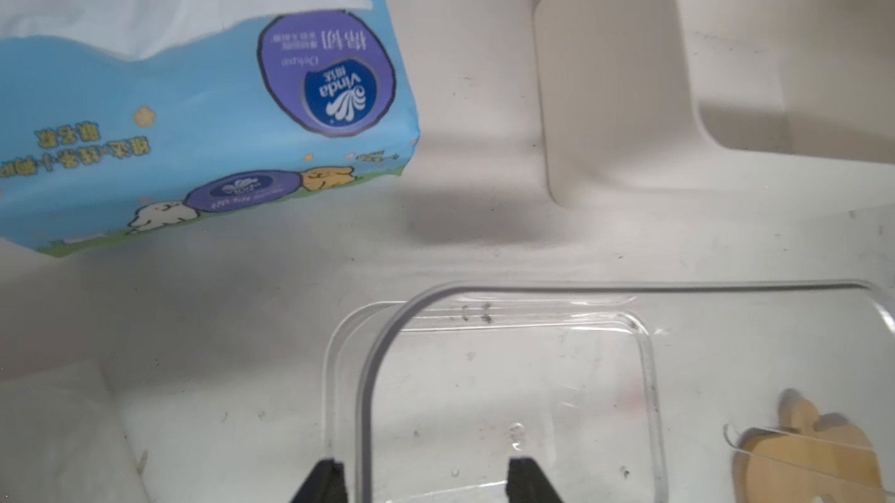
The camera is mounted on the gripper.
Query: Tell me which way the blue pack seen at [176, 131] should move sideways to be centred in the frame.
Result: Right
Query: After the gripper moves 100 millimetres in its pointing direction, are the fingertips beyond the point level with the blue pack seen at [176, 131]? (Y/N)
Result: Y
